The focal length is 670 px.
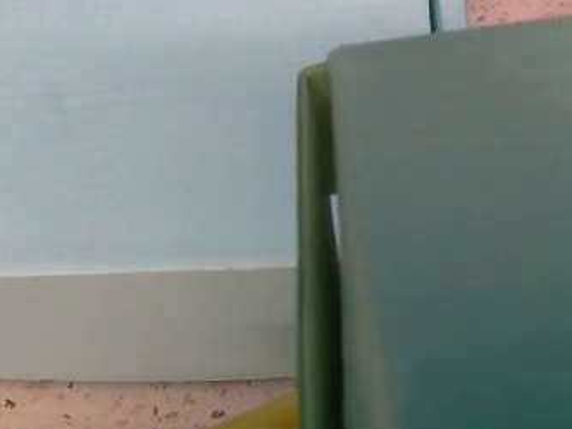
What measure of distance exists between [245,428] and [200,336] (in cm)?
5.7

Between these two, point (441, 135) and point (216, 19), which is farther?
point (216, 19)

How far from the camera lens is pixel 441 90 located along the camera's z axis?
0.072 metres

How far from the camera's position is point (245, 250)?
0.384 ft

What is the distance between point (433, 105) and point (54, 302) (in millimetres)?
87

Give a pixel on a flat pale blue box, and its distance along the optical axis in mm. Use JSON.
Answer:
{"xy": [99, 111], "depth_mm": 142}

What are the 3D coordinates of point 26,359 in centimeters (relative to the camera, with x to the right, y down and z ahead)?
(-5.4, 3.0, 14.8)

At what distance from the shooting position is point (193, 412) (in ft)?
0.483

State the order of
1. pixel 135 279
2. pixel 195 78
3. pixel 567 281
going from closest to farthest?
pixel 567 281
pixel 135 279
pixel 195 78

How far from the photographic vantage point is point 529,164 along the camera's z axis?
62 millimetres

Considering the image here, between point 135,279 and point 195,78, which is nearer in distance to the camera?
point 135,279

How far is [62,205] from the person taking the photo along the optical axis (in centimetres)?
13.0

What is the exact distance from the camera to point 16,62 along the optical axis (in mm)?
155

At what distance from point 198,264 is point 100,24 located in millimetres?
72

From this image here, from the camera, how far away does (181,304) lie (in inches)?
4.95

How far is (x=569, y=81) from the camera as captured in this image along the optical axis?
69 millimetres

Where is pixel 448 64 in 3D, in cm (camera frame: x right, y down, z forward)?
(1.9, -1.7, 7.5)

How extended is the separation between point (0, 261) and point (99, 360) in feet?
0.108
